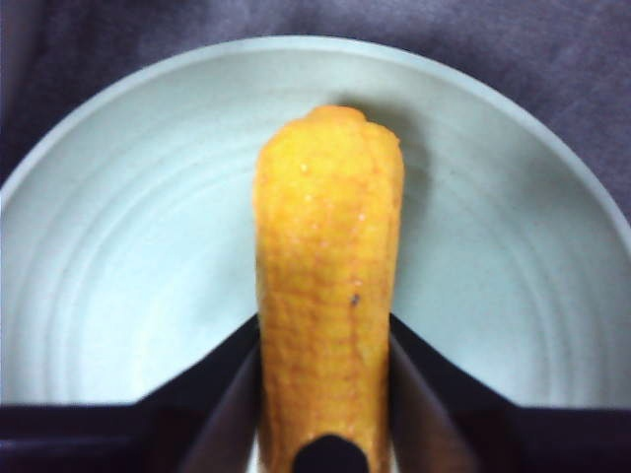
- camera-to-surface at (x=513, y=290) distance (meters): 0.136
- camera-to-surface at (x=24, y=89) distance (meters): 0.143
- distance from camera to the surface at (x=102, y=74) (meters): 0.141
- the surface at (x=564, y=373) z distance from camera (meters): 0.136
- depth of the surface at (x=457, y=298) (meters): 0.139
- depth of the surface at (x=278, y=383) (meters): 0.097
- depth to the surface at (x=387, y=286) (meters): 0.103
